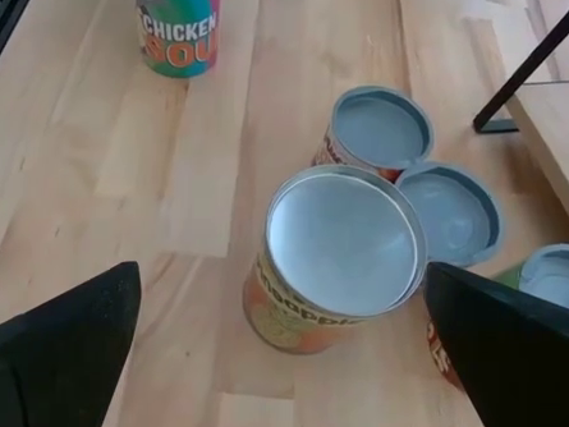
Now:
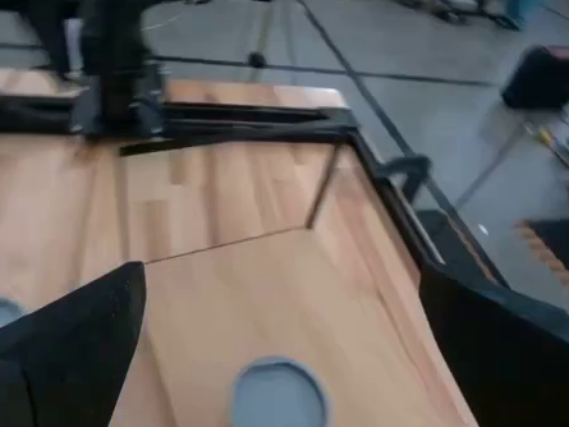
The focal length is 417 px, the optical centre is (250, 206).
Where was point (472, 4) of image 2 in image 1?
out of view
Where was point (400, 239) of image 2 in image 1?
out of view
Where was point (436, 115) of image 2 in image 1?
out of view
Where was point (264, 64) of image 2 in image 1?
out of view
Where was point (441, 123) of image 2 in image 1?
out of view
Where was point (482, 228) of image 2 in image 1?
out of view
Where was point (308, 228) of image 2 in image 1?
out of view
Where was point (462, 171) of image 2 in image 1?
out of view
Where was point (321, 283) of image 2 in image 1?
out of view
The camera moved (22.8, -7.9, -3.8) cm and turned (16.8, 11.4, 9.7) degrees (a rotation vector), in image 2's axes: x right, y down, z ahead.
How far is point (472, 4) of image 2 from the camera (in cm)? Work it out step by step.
Same point in image 1: out of view, so can't triangulate
Depth ≈ 461.2 cm
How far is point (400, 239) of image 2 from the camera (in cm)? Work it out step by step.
Same point in image 1: out of view, so can't triangulate
Depth ≈ 54.2 cm
